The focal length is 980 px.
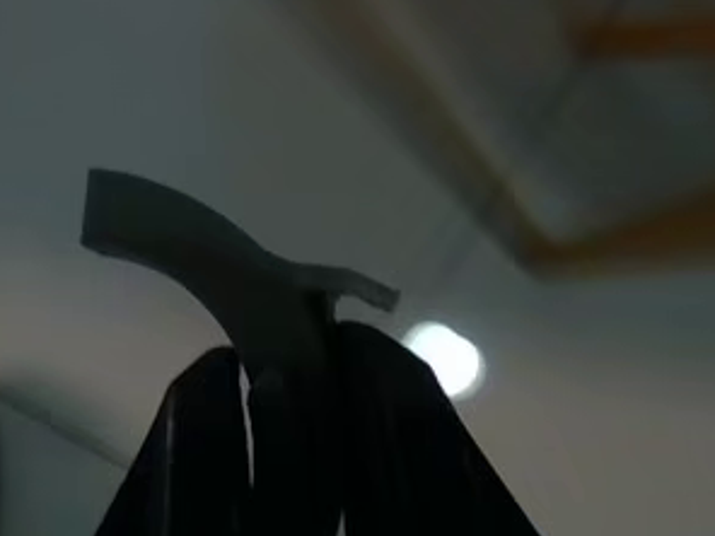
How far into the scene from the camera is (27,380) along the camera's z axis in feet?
2.07

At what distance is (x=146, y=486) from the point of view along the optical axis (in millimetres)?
82

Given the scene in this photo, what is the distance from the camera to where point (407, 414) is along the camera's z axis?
0.09m

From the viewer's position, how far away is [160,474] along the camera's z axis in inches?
3.25

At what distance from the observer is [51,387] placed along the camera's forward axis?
63.6 centimetres

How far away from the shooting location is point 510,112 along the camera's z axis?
2.361ft

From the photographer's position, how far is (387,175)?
0.69m

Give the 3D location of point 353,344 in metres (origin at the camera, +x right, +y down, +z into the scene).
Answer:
(-0.001, 0.007, 0.097)

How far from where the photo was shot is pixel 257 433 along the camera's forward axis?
0.316 ft

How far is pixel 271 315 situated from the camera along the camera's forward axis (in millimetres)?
99
